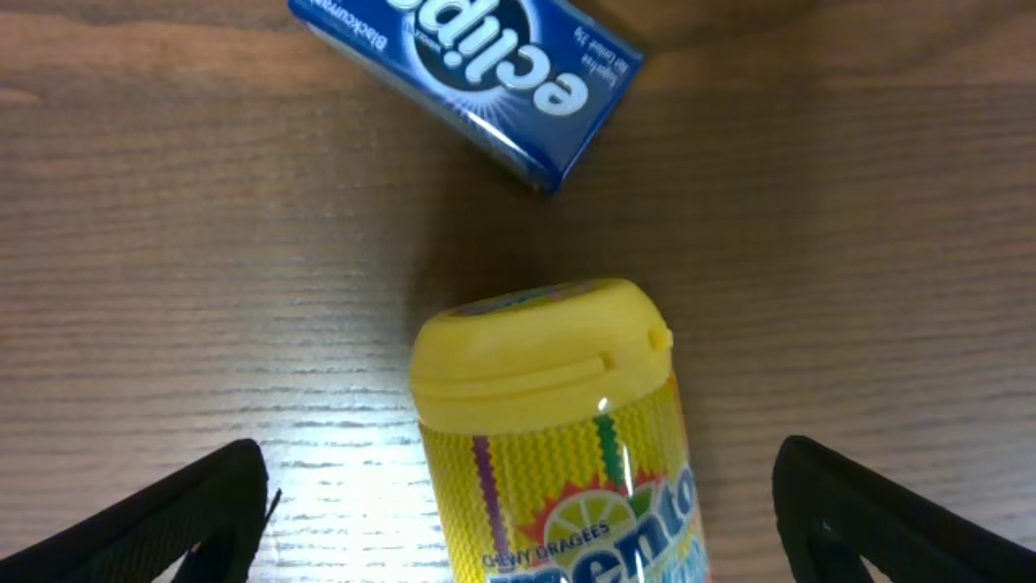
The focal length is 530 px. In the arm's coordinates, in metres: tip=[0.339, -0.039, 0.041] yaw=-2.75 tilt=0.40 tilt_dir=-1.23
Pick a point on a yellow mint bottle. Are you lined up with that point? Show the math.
Yellow mint bottle: pixel (551, 438)
Spot straight below the gripper: (512, 482)
Offset right in the image ≈ 0.007 m
Offset up in the image ≈ 0.009 m
Image right, in the arm's axes = (cos(yaw), sin(yaw)) = (cos(-2.75), sin(-2.75)) = (-0.924, -0.382)
Image up, in the arm's axes = (-sin(yaw), cos(yaw)) = (0.382, -0.924)
Move = offset right × image right + offset up × image up = 0.007 × (-0.924, -0.382) + 0.009 × (0.382, -0.924) = (-0.003, -0.011) m
Target = tip + move = (0.339, -0.039) + (-0.003, -0.011) = (0.336, -0.050) m
Length of the move = √((-0.003)² + (-0.011)²) = 0.011 m
Lined up (within 0.02 m)? 0.011 < 0.02, so yes
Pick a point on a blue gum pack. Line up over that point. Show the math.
Blue gum pack: pixel (471, 57)
Spot straight below the gripper: (512, 482)
Offset right in the image ≈ -0.009 m
Offset up in the image ≈ 0.087 m
Image right, in the arm's axes = (cos(yaw), sin(yaw)) = (cos(-2.75), sin(-2.75)) = (-0.924, -0.382)
Image up, in the arm's axes = (-sin(yaw), cos(yaw)) = (0.382, -0.924)
Move = offset right × image right + offset up × image up = -0.009 × (-0.924, -0.382) + 0.087 × (0.382, -0.924) = (0.042, -0.077) m
Target = tip + move = (0.339, -0.039) + (0.042, -0.077) = (0.381, -0.116) m
Length of the move = √(0.042² + (-0.077)²) = 0.088 m
Lined up before moving (within 0.02 m)? 0.088 ≥ 0.02, so no
